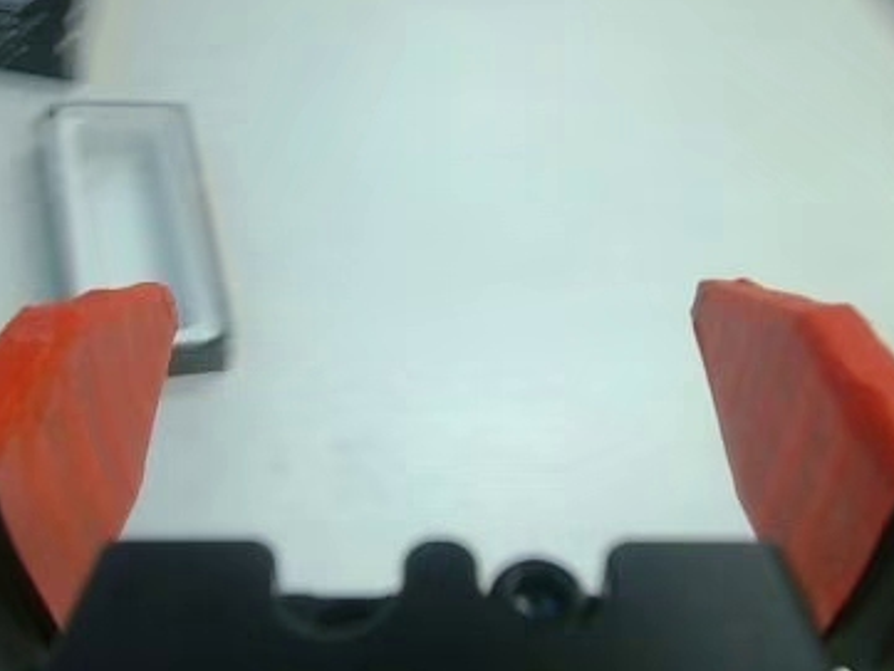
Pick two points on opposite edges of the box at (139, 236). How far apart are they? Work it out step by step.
Actual size ~ 5.1 cm
Edge pixels: (53, 252), (212, 223)
Size in the image = sqrt((212 - 53)**2 + (252 - 223)**2) = 162 px
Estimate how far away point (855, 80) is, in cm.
51.8
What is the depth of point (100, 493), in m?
0.095
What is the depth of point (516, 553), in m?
0.260
